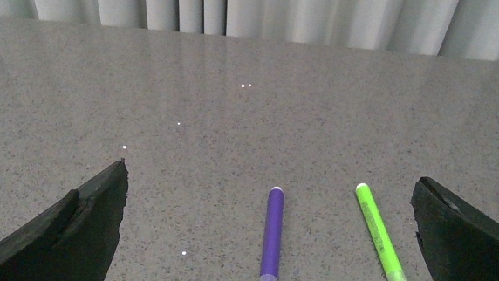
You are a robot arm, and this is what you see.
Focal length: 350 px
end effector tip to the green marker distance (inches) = 10
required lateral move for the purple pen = right
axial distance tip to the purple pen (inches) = 7
